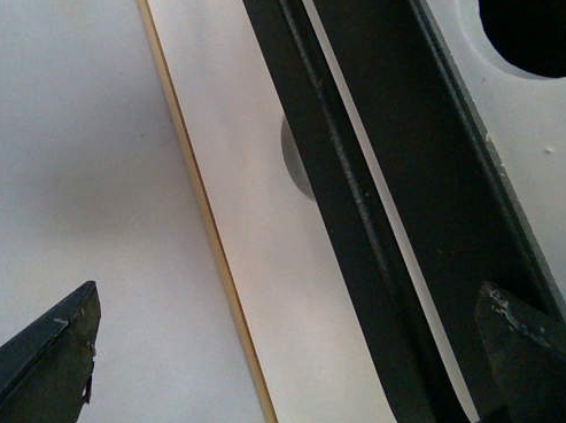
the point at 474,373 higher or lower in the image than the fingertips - lower
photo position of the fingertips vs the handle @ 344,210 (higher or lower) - lower
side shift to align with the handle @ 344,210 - 13 mm to the right
